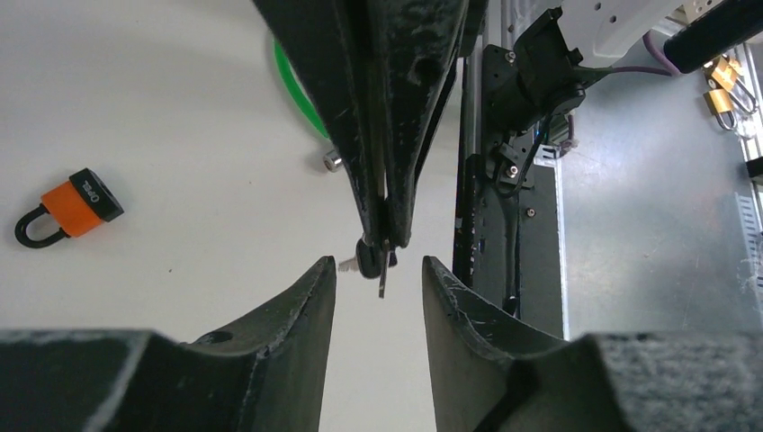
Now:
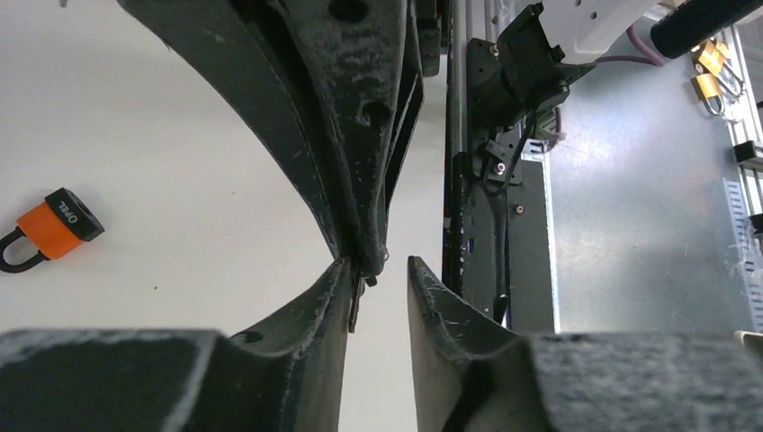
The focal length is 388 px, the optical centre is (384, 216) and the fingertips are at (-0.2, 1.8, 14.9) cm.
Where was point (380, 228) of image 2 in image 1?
[411, 199]
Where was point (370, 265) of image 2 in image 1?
[399, 236]
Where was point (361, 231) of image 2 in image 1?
[395, 199]
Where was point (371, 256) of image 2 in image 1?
[401, 227]
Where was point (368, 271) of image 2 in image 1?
[396, 243]
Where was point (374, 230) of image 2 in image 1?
[408, 199]
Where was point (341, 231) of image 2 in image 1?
[374, 199]
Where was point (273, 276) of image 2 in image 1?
[286, 266]
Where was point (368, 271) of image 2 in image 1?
[396, 243]
